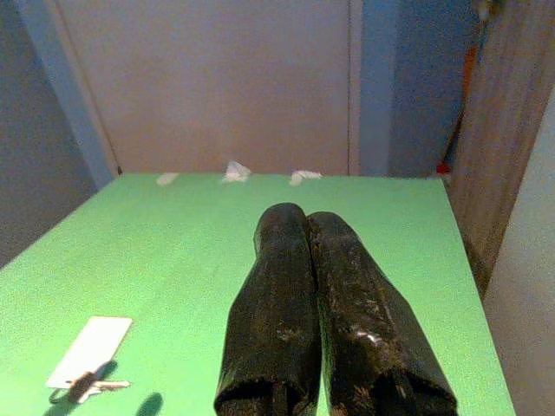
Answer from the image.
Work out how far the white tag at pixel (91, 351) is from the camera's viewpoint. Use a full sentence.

Looking through the camera, the white tag at pixel (91, 351) is about 36.2 centimetres away.

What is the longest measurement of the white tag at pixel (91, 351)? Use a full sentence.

The longest visible dimension of the white tag at pixel (91, 351) is 8.3 centimetres.

